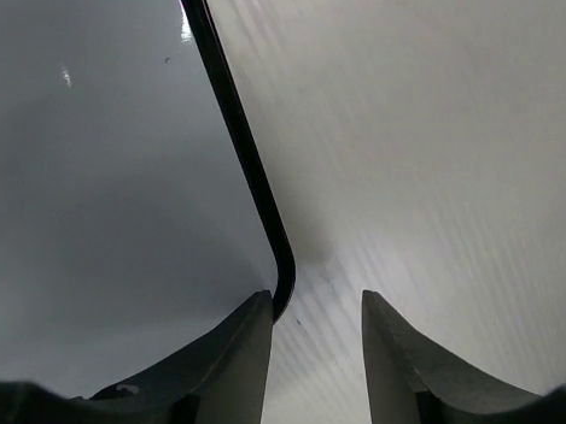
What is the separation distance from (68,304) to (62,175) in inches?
1.52

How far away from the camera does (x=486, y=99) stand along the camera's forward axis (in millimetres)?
151

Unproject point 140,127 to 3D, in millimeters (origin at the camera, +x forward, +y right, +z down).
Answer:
(126, -37, -22)

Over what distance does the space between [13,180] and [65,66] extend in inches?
1.23

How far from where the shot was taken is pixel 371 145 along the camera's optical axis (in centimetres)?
14.6

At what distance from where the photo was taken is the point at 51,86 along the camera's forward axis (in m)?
0.117

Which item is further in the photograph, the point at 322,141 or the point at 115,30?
the point at 322,141

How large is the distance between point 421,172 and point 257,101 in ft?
0.196

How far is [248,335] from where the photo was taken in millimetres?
112

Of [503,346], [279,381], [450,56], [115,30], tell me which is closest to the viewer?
[115,30]

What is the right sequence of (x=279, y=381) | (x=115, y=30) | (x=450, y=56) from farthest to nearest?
(x=279, y=381) → (x=450, y=56) → (x=115, y=30)

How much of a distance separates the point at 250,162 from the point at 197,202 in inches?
0.76

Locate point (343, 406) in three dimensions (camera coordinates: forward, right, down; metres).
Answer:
(0.188, 0.024, 0.080)

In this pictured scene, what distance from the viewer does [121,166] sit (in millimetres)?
129

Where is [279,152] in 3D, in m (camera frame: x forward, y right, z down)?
(0.140, -0.001, -0.017)

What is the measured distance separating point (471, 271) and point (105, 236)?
13.2 cm

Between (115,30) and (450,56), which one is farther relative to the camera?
(450,56)

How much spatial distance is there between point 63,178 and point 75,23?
0.038 meters

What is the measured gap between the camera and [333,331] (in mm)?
172

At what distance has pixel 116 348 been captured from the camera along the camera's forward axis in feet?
0.485

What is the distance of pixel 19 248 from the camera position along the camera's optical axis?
130mm

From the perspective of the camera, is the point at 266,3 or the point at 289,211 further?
the point at 289,211

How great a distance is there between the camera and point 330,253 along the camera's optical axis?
158 mm
